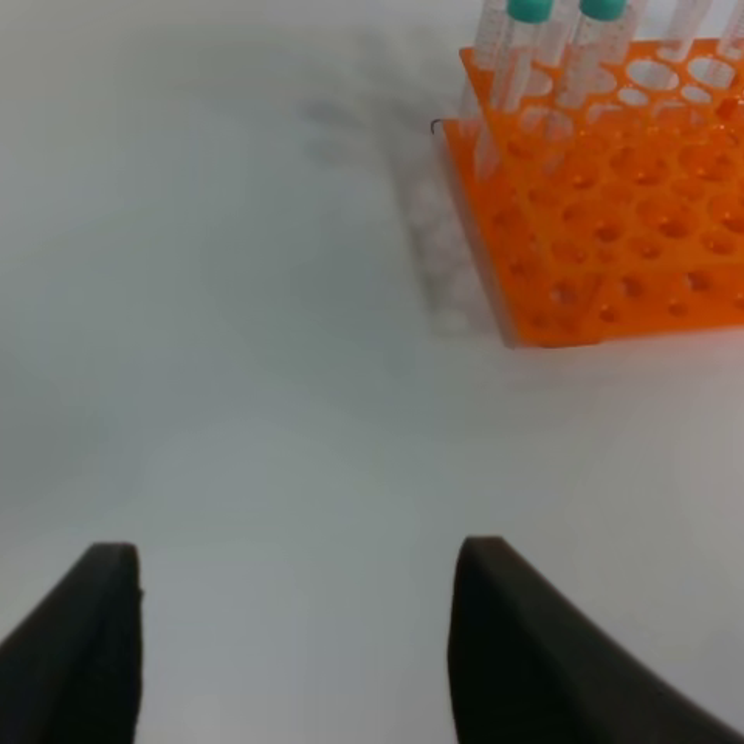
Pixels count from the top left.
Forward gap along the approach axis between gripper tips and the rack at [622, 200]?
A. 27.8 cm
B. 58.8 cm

A

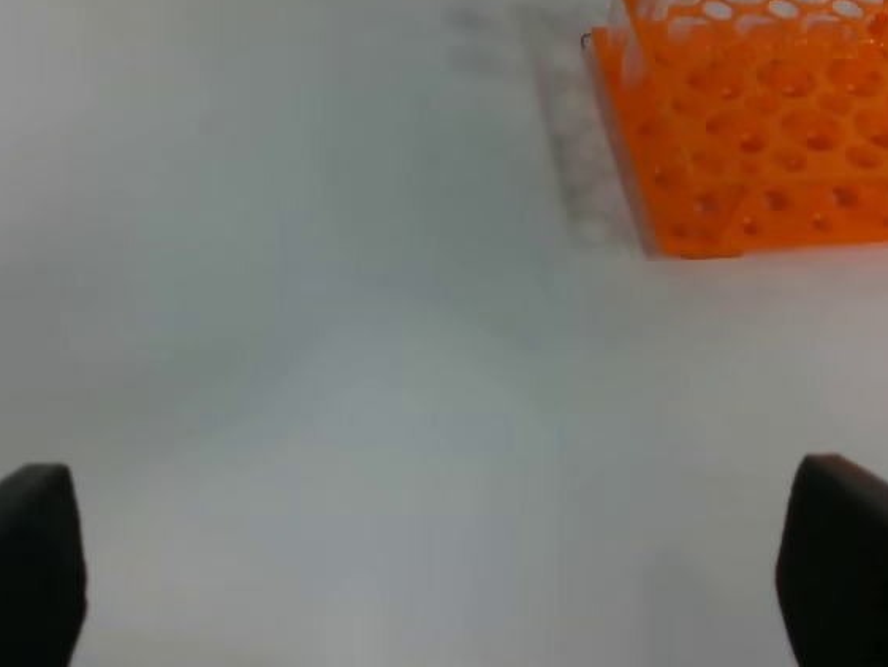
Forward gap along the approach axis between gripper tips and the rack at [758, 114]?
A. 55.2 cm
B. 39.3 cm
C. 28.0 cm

C

